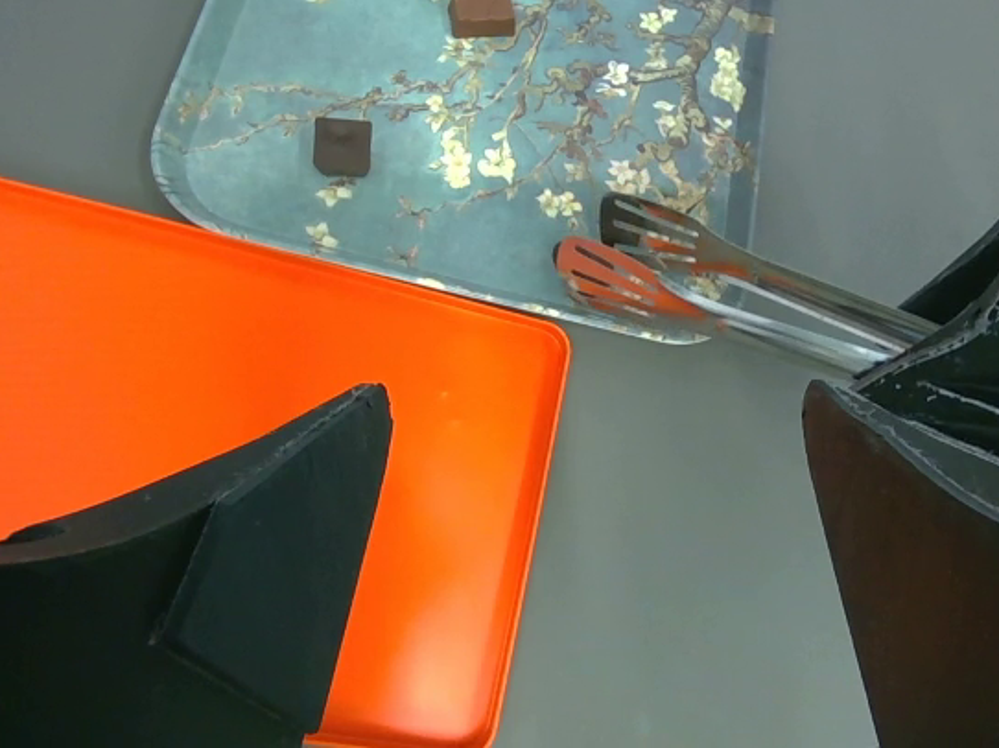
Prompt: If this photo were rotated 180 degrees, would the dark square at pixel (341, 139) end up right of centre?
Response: yes

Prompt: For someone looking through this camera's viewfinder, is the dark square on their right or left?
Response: left

